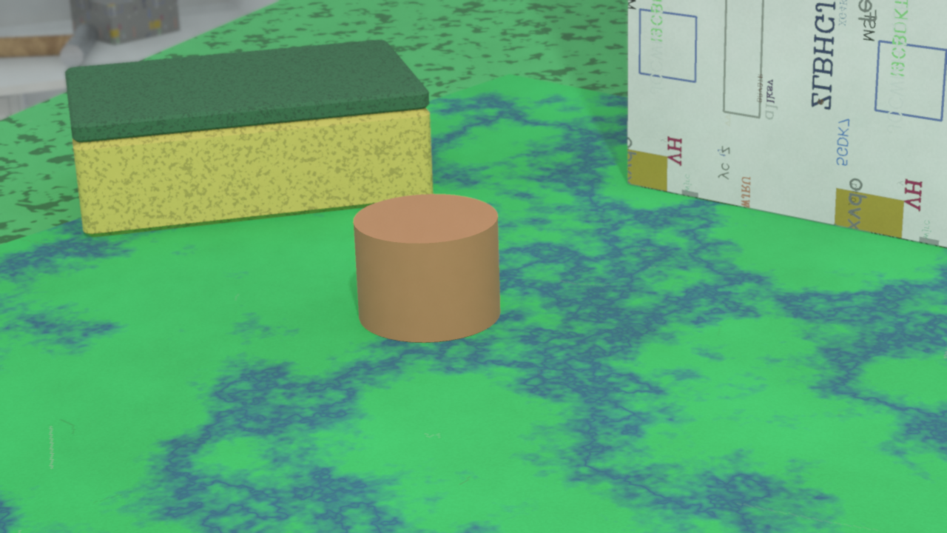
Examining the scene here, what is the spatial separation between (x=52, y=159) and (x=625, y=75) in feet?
0.745

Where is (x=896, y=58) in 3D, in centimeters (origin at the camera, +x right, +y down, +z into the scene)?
(12.1, -6.0, 50.1)

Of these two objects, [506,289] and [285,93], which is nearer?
[506,289]

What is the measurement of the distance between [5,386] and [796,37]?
0.247 metres

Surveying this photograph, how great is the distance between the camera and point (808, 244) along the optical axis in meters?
0.517

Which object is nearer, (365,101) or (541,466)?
(541,466)

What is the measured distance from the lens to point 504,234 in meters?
0.533

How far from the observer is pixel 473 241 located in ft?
1.488

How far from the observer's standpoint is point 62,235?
1.787 ft

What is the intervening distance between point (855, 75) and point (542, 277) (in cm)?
10.9

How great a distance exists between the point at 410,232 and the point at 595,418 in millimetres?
76

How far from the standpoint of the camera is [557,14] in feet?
2.625

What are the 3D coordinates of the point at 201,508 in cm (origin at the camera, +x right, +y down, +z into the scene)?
(-5.9, 5.2, 38.0)

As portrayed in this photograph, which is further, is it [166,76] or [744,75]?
[166,76]

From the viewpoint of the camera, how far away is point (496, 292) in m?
0.468

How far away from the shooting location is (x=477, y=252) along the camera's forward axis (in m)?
0.456

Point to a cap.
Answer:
(427,267)

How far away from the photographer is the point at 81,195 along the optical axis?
0.536 m
